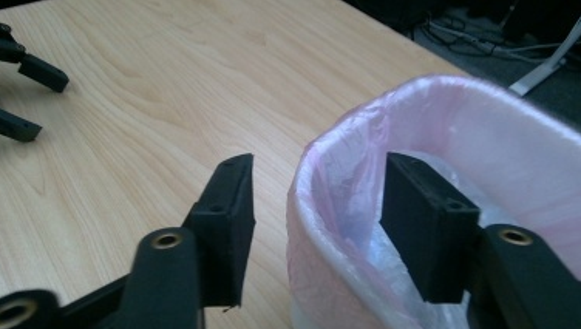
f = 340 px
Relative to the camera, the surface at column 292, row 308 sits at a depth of 23.7 centimeters.
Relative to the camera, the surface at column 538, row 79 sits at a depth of 154.2 centimeters.
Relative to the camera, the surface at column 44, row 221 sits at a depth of 26.1 centimeters.
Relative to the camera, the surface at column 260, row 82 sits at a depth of 38.7 centimeters.
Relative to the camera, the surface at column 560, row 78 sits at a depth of 162.2 centimeters.
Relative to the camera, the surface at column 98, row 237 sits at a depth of 25.7 centimeters.
